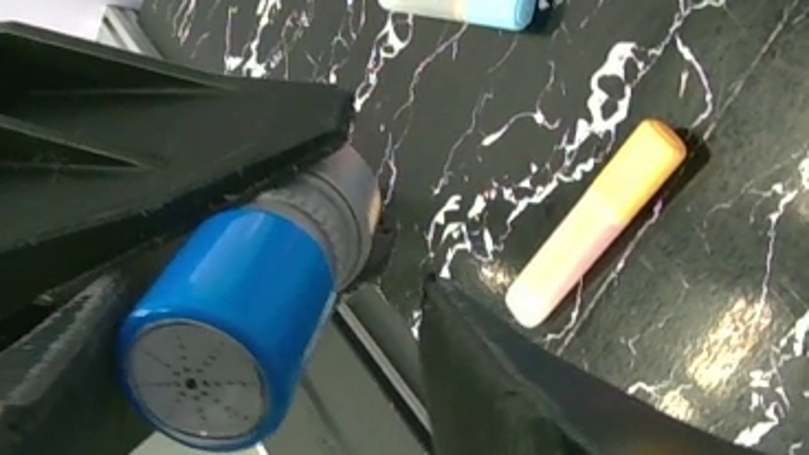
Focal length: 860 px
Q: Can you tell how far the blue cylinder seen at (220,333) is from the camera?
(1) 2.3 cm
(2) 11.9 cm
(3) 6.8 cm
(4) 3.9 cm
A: (2) 11.9 cm
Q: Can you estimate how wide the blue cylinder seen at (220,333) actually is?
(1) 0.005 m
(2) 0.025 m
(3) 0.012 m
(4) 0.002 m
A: (2) 0.025 m
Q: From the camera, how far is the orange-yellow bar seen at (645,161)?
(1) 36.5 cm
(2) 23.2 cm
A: (1) 36.5 cm
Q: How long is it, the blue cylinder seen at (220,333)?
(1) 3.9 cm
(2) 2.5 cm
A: (1) 3.9 cm
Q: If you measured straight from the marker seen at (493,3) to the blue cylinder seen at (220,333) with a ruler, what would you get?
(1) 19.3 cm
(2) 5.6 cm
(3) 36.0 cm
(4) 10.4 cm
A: (3) 36.0 cm
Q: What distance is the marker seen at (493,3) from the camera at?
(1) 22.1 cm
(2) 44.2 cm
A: (2) 44.2 cm
